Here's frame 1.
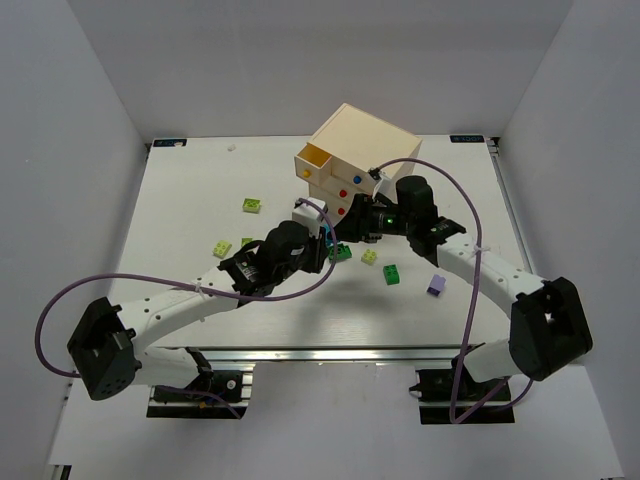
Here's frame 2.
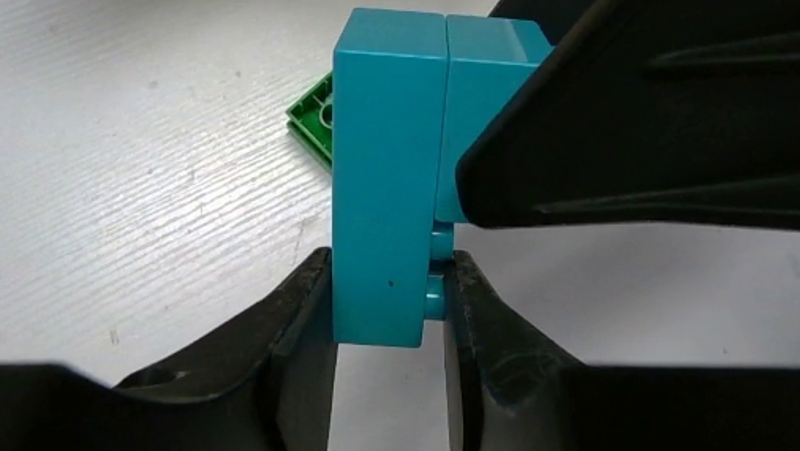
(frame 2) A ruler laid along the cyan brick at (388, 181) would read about 6.9 cm.
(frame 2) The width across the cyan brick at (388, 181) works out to 1.9 cm.
